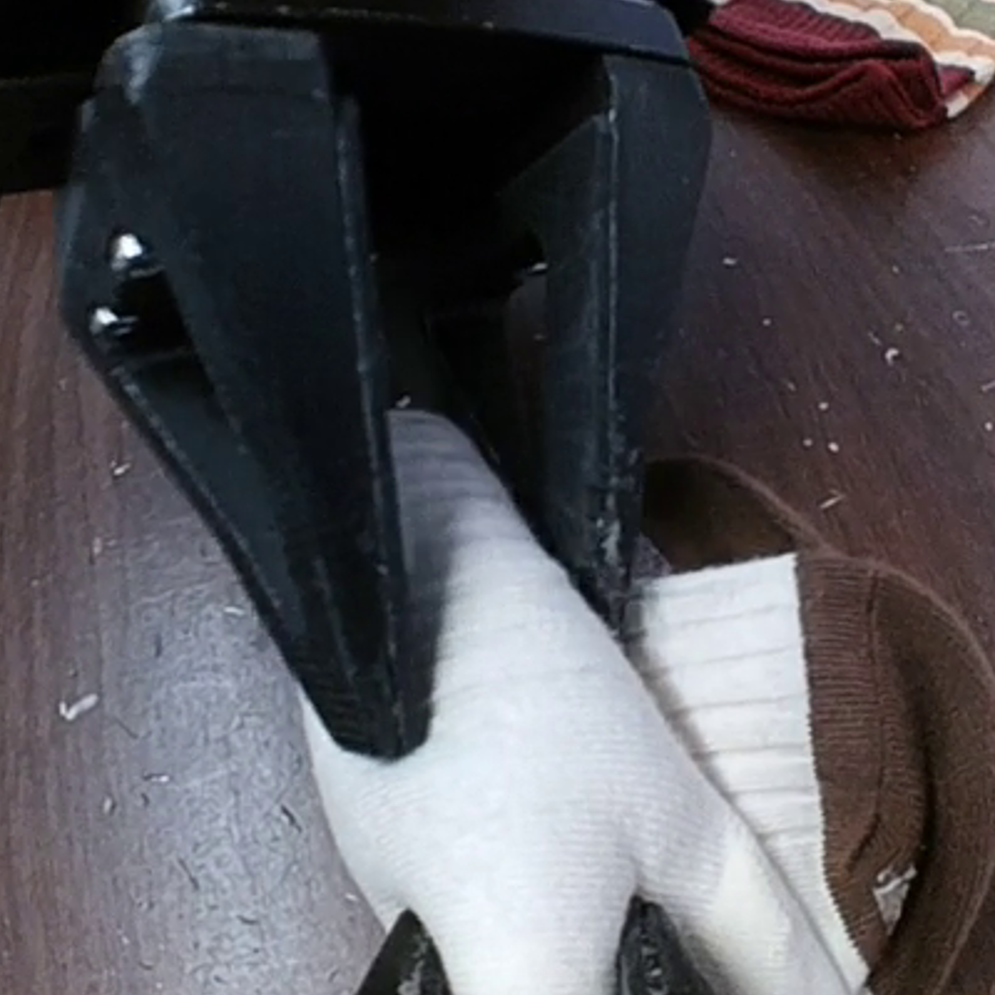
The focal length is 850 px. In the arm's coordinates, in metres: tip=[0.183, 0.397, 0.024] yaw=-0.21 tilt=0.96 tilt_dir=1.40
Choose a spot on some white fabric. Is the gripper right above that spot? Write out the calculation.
White fabric: pixel (550, 802)
Spot straight below the gripper: (534, 946)
Offset right in the picture: about 0.003 m
Offset up in the picture: about 0.015 m
Picture right, in the arm's axes = (cos(yaw), sin(yaw)) = (cos(-0.21), sin(-0.21)) = (0.978, -0.208)
Picture up, in the arm's axes = (-sin(yaw), cos(yaw)) = (0.208, 0.978)
Move = offset right * picture right + offset up * picture up = 0.003 * (0.978, -0.208) + 0.015 * (0.208, 0.978) = (0.006, 0.014) m
Target = tip + move = (0.183, 0.397) + (0.006, 0.014) = (0.189, 0.411) m
Length of the move = sqrt(0.006^2 + 0.014^2) = 0.015 m
Lined up (within 0.02 m)? 0.015 < 0.02, so yes
